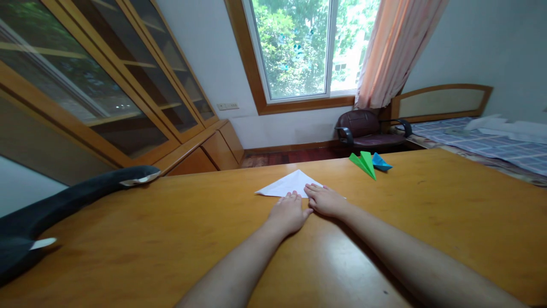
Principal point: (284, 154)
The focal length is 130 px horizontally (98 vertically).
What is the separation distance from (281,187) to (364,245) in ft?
0.903

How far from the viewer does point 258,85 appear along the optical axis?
4.608ft

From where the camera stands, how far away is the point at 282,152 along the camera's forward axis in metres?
2.008

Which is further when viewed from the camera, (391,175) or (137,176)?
(137,176)

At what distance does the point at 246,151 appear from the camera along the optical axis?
2034 millimetres

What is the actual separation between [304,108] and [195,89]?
118.6 cm

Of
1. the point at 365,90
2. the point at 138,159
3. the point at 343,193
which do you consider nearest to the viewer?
the point at 343,193

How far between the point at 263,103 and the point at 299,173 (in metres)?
1.369

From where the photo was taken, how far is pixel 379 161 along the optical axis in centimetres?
52.9

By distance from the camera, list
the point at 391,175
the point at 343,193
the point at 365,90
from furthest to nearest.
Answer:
1. the point at 365,90
2. the point at 391,175
3. the point at 343,193

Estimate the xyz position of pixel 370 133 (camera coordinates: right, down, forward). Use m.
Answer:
(1.070, -0.342, 1.667)

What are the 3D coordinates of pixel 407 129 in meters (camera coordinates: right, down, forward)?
(1.188, -0.313, 1.284)

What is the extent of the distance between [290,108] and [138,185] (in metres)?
1.524

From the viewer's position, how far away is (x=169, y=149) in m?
0.888

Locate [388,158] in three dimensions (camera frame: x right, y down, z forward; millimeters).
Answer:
(458, 29, 590)

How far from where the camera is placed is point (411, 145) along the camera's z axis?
1308 millimetres

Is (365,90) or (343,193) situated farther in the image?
(365,90)

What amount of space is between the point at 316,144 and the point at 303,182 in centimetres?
164.4

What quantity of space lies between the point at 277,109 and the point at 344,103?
0.821m

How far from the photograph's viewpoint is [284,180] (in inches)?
19.38

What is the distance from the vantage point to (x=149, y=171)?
574mm

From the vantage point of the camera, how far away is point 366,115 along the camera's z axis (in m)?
1.609
